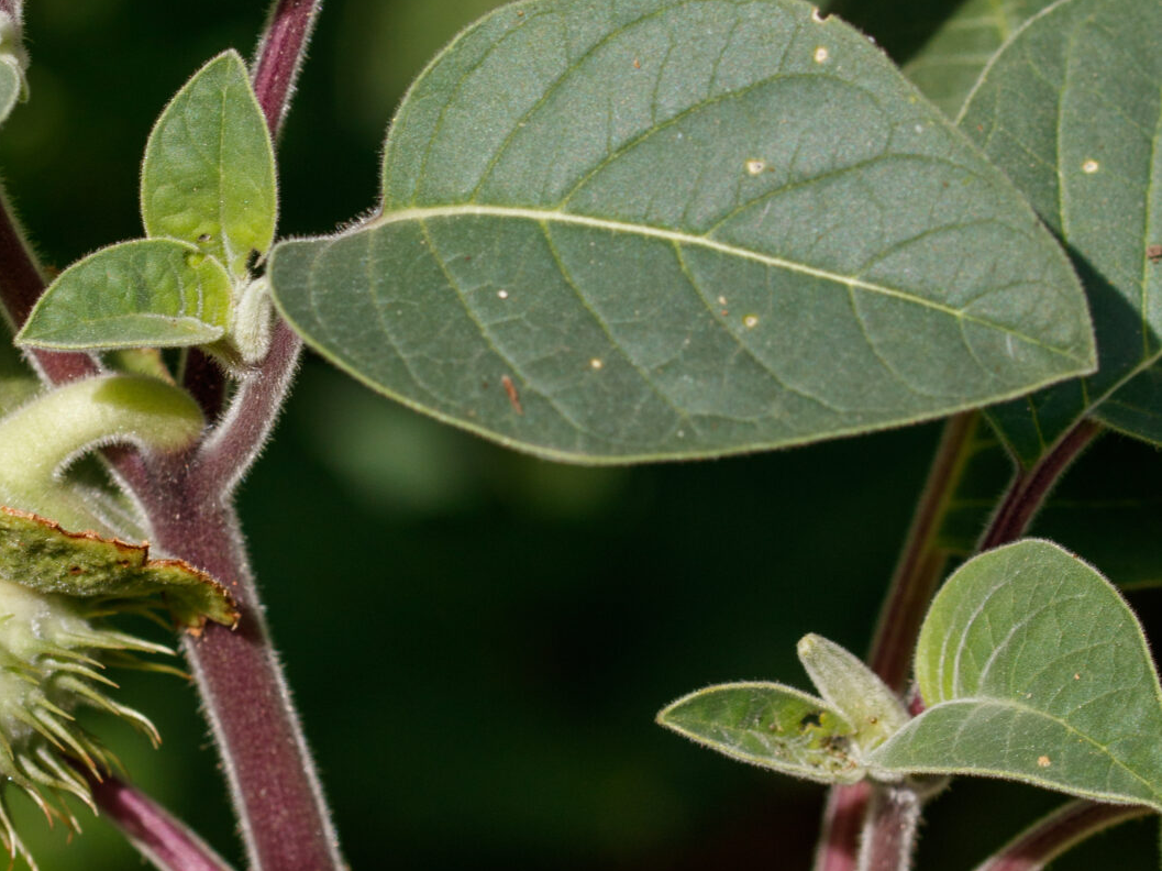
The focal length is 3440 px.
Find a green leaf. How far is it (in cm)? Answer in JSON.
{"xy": [682, 235], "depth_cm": 22.0}
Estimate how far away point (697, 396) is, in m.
0.213
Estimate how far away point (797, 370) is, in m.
0.213
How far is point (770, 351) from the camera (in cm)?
21.4
